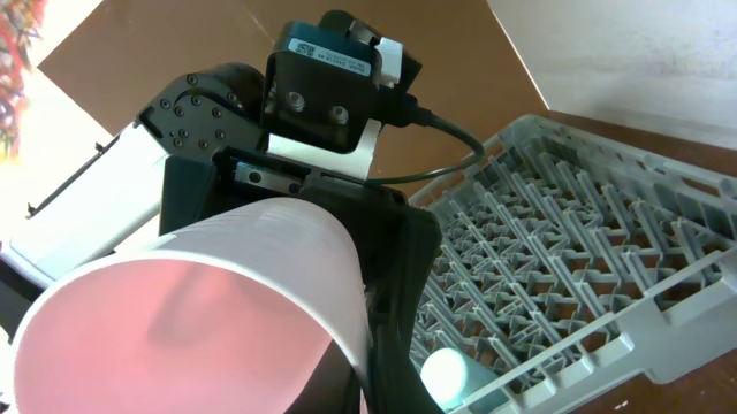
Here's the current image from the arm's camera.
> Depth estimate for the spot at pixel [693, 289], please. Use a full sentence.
The z-distance from the camera to the spot at pixel [693, 289] is 32.7 centimeters.
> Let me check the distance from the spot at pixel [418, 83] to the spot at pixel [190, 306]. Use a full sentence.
The actual distance between the spot at pixel [418, 83] and the spot at pixel [190, 306] is close to 76.2 centimeters.
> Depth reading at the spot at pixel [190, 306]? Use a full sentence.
The spot at pixel [190, 306] is at a depth of 11.7 centimeters.
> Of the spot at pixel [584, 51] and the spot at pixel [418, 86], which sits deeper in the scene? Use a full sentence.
Of the spot at pixel [584, 51] and the spot at pixel [418, 86], the one with the larger depth is the spot at pixel [418, 86].
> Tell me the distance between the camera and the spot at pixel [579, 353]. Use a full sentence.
Along the camera's viewing axis, the spot at pixel [579, 353] is 34.9 centimeters out.
